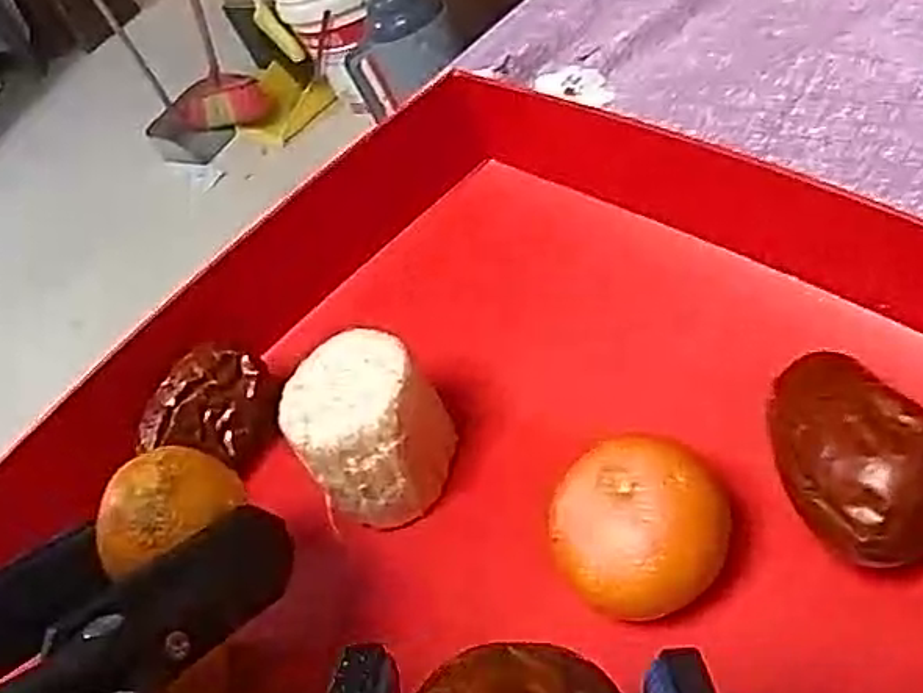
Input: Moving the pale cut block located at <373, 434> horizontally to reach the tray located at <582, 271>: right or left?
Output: right
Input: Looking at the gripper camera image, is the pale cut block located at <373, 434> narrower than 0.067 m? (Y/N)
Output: Y
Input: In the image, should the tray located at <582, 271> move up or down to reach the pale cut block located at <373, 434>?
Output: down
